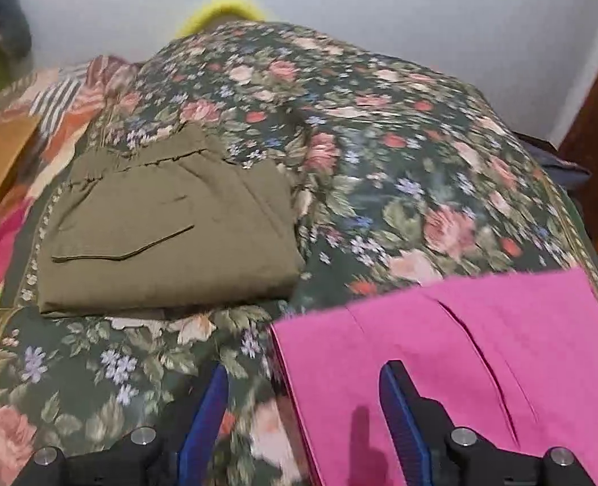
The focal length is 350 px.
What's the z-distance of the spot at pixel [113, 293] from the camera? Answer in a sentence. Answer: From where the picture was taken, the spot at pixel [113, 293] is about 21.7 centimetres away.
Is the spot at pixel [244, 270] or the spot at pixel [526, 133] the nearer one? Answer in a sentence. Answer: For the spot at pixel [244, 270] versus the spot at pixel [526, 133], closer to the camera is the spot at pixel [244, 270].
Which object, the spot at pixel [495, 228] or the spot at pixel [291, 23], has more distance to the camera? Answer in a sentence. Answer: When the spot at pixel [495, 228] and the spot at pixel [291, 23] are compared by camera distance, the farther is the spot at pixel [291, 23].
